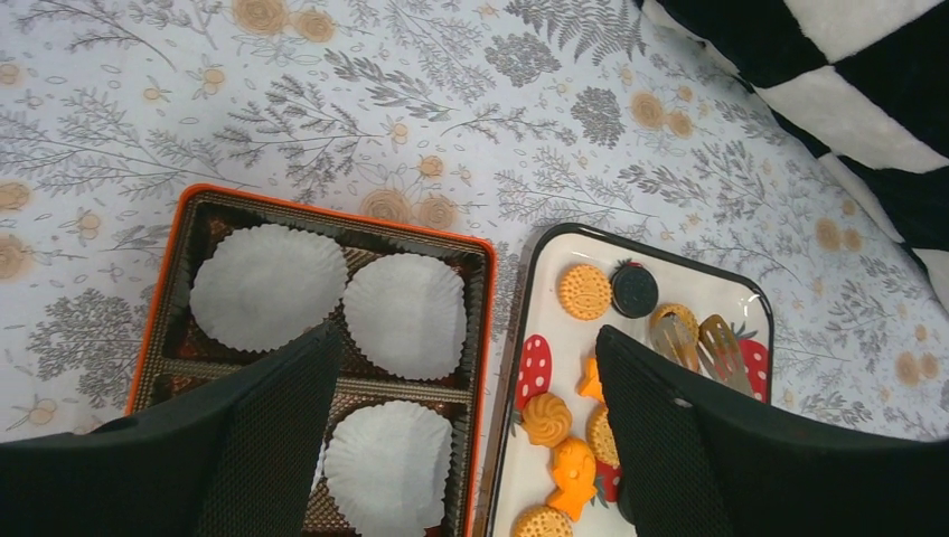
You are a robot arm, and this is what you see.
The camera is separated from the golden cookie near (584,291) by 40.5 cm.
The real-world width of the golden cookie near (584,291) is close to 4.7 cm.
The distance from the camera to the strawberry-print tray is 40.1 cm.
